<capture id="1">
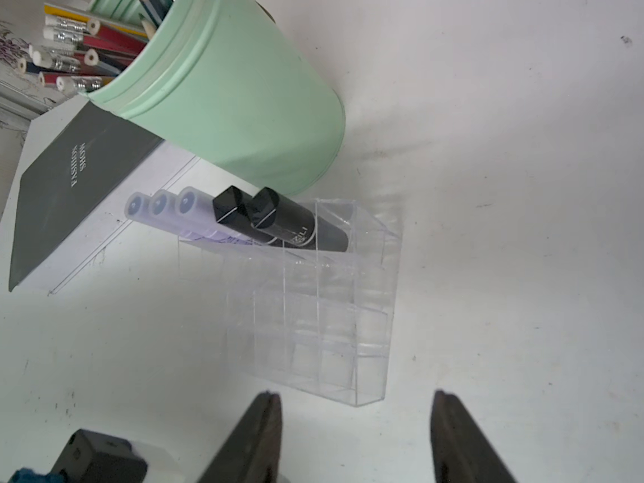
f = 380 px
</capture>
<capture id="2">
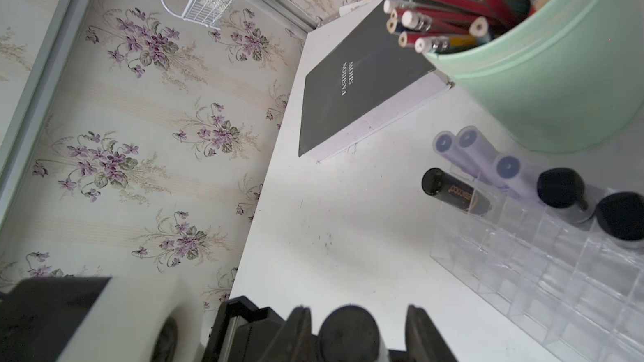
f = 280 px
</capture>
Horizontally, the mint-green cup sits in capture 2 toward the right.
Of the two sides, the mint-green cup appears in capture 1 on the left.
